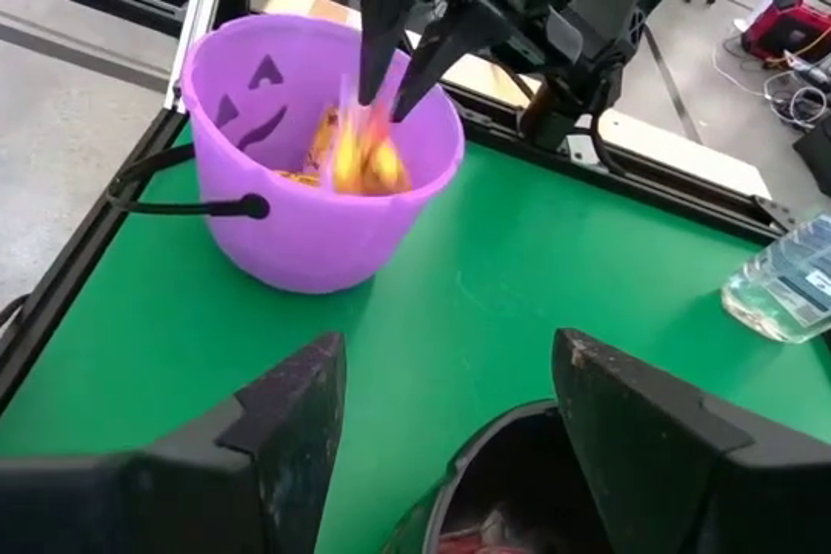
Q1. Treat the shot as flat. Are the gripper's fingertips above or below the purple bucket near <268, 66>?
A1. below

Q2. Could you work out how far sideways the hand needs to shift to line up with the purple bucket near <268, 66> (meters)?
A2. 0.108 m to the left

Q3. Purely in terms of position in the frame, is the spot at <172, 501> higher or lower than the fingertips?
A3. lower

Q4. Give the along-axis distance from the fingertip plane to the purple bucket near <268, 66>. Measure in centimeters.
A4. 30.5 cm

